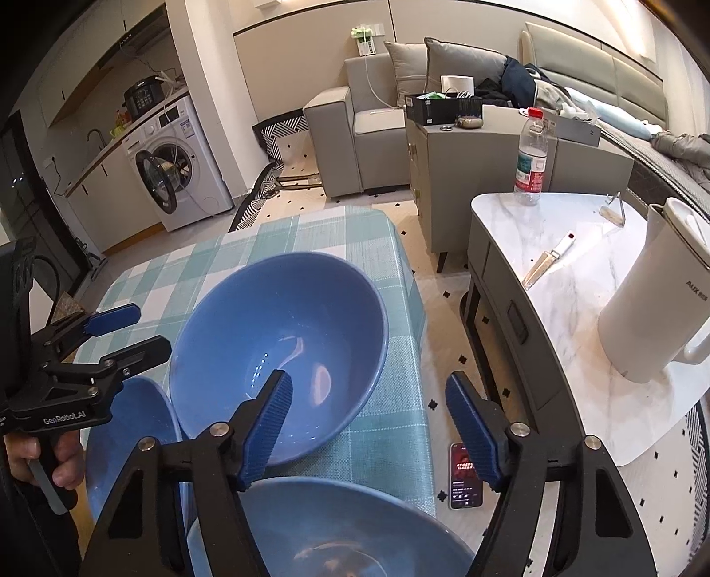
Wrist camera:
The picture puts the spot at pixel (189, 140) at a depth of 1.083 metres.
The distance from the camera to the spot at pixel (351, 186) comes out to 1.254 metres.
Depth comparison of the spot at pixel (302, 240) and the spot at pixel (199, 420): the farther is the spot at pixel (302, 240).
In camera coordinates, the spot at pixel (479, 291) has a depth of 0.593 metres.
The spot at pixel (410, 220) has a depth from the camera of 1.120 metres.
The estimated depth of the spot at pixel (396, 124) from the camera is 1.028 metres.
